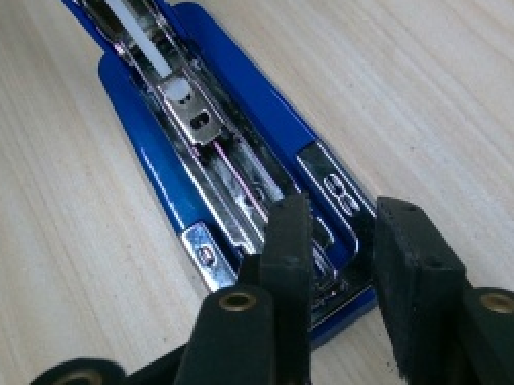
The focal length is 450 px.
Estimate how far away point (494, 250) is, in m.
0.140
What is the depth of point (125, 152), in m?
0.168
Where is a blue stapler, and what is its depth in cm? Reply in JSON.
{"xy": [230, 152], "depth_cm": 14.4}
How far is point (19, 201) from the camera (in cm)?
16.8
